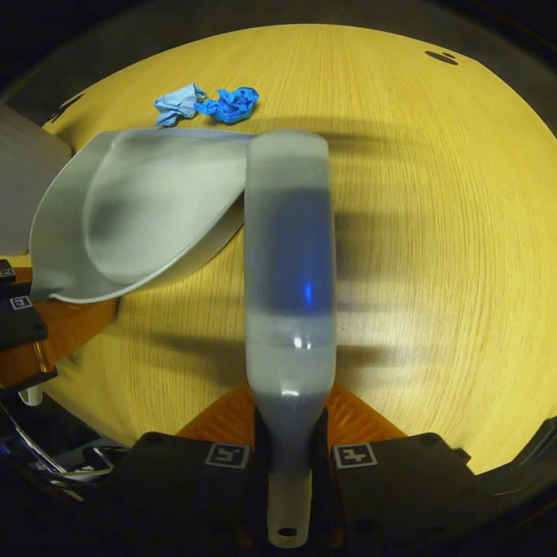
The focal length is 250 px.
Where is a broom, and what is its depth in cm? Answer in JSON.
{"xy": [288, 263], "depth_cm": 8.1}
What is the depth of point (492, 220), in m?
0.128
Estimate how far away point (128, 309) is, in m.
0.165
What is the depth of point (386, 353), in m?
0.138
